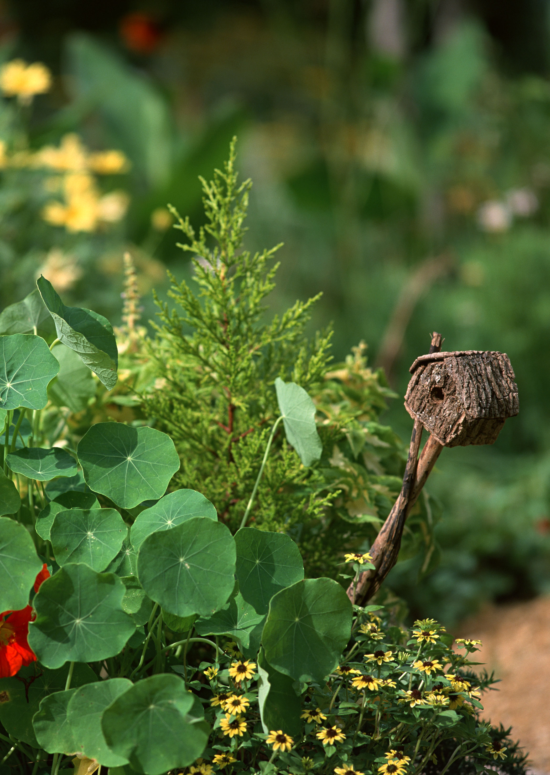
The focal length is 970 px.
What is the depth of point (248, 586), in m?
0.651
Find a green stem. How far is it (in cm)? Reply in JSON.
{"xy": [260, 473], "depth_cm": 68.6}
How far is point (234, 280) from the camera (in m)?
0.765
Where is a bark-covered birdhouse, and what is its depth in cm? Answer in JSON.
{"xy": [462, 395], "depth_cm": 63.5}
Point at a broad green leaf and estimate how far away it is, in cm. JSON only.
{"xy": [83, 334], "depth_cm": 67.5}
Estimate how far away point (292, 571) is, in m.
0.657
